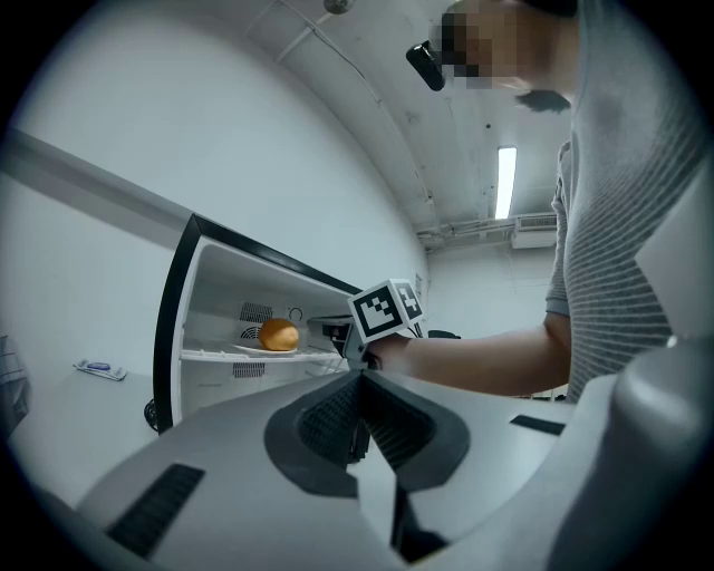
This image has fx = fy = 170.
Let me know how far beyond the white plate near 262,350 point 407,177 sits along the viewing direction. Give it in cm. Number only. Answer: 174.0
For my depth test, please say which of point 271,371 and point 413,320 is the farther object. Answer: point 271,371
